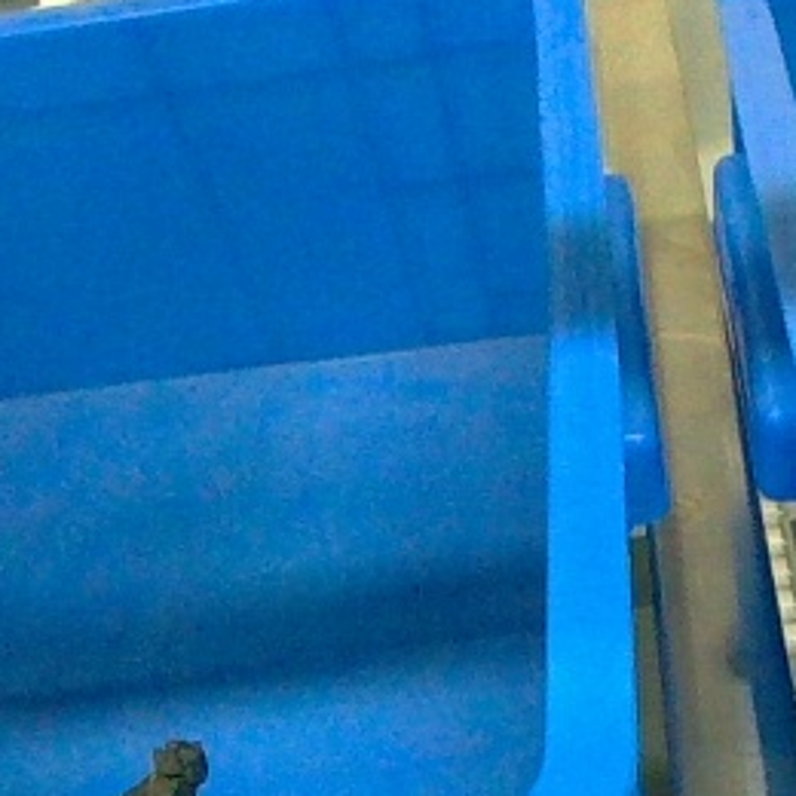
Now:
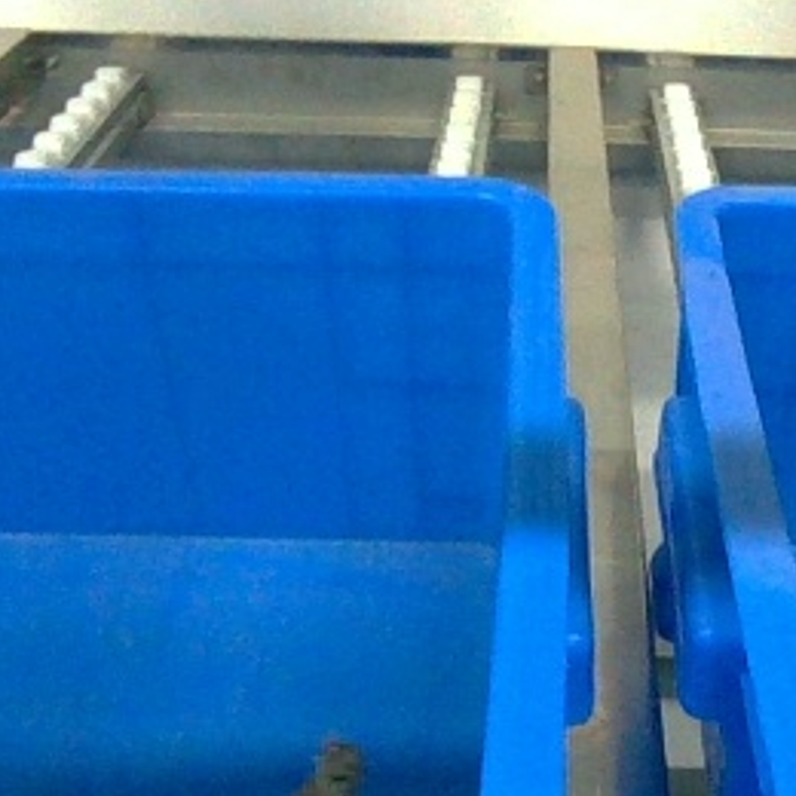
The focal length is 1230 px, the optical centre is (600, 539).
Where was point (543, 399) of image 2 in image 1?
[579, 183]
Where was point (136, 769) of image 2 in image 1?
[253, 602]
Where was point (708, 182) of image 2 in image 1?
out of view
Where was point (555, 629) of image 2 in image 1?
[611, 432]
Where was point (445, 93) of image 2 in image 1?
out of view
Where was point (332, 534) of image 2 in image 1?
[407, 344]
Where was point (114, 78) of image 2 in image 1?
out of view
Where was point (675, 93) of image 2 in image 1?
out of view
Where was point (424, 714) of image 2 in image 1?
[521, 516]
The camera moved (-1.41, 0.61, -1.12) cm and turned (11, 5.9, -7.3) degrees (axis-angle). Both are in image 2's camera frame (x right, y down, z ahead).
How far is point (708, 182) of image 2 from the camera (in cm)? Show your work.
Match in image 1: out of view, so can't triangulate
Depth by eye ≈ 86.0 cm
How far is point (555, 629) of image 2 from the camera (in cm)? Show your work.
Match in image 1: (611, 432)
Lens distortion: small
Without the rotation = (611, 432) rotated by (-11, -5.9, 7.3) degrees = (482, 663)
Disparity in x = 482 - 555 = -73 px
Pixels from centre = 482 - 600 = -118 px
Depth = (focal length × move right - pixels from centre × move ahead) / disparity = (1230 × (-1.41) - (-118) × (-1.12)) / (-73) = (-1734.3 - 132.16) / (-73) = -1866.46 / (-73) = 25.6 cm
